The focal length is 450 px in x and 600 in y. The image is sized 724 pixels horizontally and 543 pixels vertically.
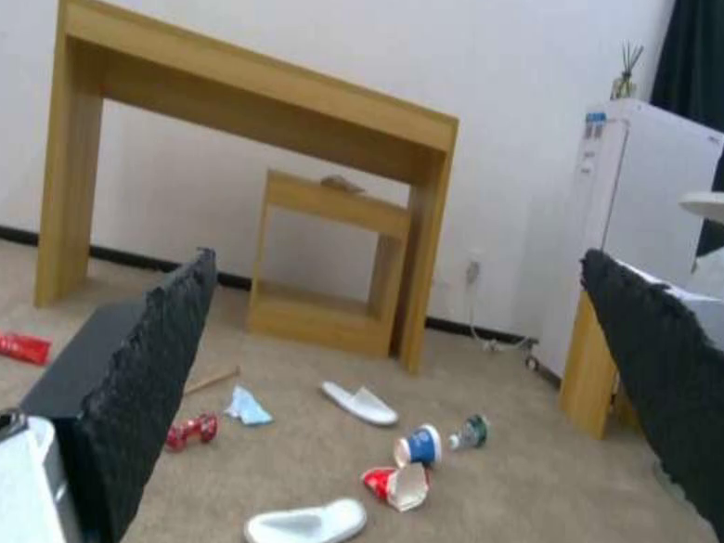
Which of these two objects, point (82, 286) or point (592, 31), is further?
point (592, 31)

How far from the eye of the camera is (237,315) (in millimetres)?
1874

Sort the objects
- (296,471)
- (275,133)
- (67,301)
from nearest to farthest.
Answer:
(296,471), (67,301), (275,133)

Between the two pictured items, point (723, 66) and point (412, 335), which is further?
point (723, 66)

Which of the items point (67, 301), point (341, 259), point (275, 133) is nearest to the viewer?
point (67, 301)

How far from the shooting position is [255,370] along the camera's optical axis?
57.16 inches

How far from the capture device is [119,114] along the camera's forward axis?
6.587ft

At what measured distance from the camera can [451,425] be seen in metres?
1.468

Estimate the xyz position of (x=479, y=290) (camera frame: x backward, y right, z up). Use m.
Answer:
(-2.461, 0.646, -0.081)

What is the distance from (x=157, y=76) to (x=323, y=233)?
904 millimetres

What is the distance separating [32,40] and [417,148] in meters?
1.668

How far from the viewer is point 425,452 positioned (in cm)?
117.0

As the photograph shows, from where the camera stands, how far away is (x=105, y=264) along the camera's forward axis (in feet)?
6.720

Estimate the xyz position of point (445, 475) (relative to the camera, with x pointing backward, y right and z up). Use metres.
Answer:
(-1.194, 0.222, -0.409)

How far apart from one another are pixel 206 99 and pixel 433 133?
89.7 centimetres

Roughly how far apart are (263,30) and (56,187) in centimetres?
103.8

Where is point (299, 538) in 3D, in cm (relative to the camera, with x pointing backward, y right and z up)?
(-83.6, -11.7, -37.5)

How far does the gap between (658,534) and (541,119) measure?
1675mm

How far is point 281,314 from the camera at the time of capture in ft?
5.740

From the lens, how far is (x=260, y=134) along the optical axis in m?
1.849

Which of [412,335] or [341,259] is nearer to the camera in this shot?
[412,335]

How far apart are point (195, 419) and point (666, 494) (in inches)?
56.87

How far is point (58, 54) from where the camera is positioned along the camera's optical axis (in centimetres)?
136.9
